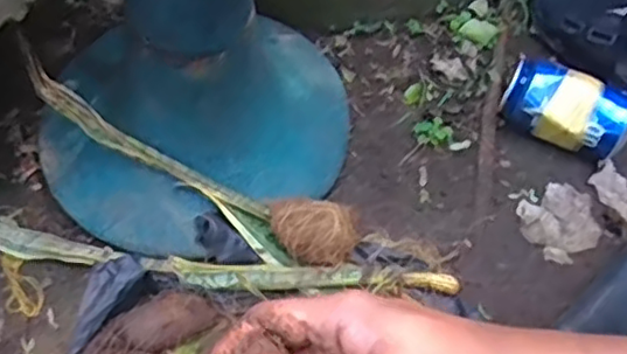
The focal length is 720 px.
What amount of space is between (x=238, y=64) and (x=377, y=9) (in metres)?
0.213

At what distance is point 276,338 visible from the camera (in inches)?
12.35

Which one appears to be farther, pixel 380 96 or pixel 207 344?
pixel 380 96

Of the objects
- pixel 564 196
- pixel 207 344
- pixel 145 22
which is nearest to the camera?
pixel 145 22

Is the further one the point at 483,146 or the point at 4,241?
the point at 483,146

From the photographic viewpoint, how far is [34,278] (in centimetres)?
60.0

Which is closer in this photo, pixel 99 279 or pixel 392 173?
pixel 99 279

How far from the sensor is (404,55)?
2.433 feet

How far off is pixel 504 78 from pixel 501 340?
47.5cm

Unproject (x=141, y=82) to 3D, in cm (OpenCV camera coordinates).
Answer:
(-13.1, -7.2, 54.9)

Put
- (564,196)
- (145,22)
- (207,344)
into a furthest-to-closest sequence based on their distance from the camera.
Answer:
(564,196)
(207,344)
(145,22)

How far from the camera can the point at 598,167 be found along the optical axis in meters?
0.686

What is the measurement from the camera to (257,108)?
2.000 ft

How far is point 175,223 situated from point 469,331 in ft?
1.169

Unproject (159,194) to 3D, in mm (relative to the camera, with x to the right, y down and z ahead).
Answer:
(-131, 15, 607)

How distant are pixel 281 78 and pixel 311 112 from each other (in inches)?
1.64

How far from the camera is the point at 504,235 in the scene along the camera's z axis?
64.6 centimetres

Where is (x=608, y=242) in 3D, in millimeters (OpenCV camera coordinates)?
(265, 59, 648)

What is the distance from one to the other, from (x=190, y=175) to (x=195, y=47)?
12.8 centimetres

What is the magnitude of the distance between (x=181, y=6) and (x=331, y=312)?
0.853 ft

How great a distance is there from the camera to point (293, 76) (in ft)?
2.208

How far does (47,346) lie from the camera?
0.570 m

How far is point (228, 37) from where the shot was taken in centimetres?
52.8
